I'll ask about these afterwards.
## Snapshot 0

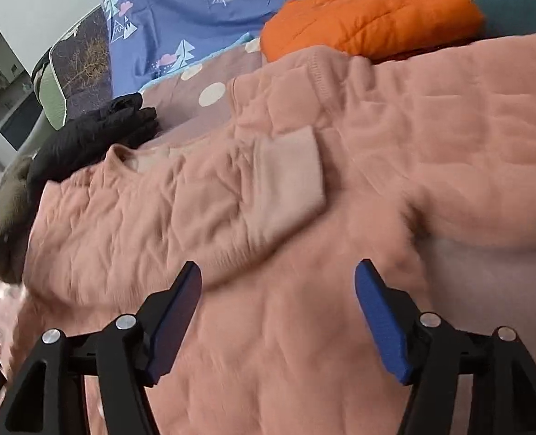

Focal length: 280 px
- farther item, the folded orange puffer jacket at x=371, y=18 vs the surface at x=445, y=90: The folded orange puffer jacket at x=371, y=18.
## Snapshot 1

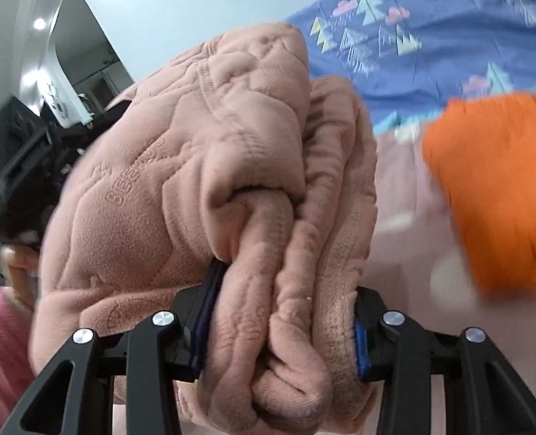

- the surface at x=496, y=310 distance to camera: 169mm.
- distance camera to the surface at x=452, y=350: 61mm.
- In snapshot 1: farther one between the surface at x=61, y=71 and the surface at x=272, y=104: The surface at x=61, y=71.
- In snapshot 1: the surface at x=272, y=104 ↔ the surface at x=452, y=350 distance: 111mm.
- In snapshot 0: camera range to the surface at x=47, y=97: 1113mm.
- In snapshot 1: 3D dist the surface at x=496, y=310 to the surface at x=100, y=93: 4101mm.
